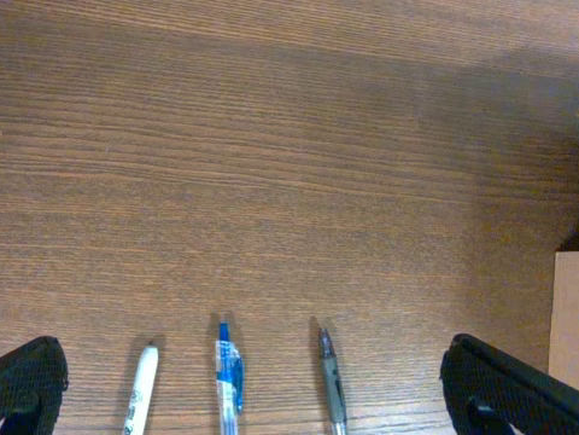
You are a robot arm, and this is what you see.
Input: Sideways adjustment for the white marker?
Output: 7 centimeters to the left.
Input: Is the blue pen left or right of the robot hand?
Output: Left.
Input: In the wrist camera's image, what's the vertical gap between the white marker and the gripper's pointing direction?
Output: 10 centimeters down.
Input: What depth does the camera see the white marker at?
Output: About 23 centimeters.
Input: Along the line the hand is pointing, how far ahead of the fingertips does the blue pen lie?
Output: About 10 centimeters.
